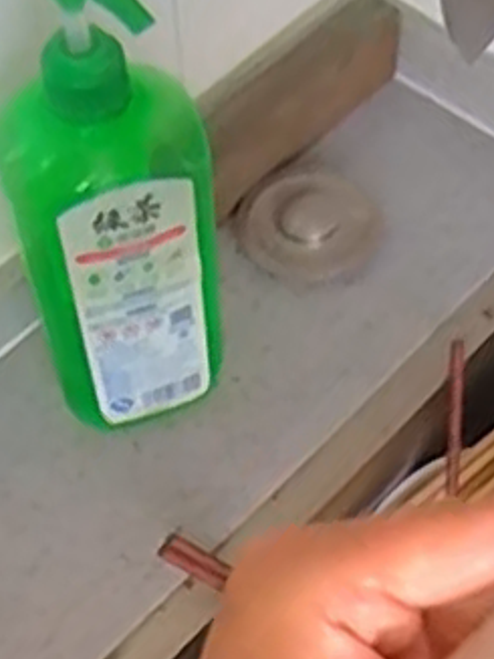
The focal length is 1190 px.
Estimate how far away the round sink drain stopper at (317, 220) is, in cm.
70.7
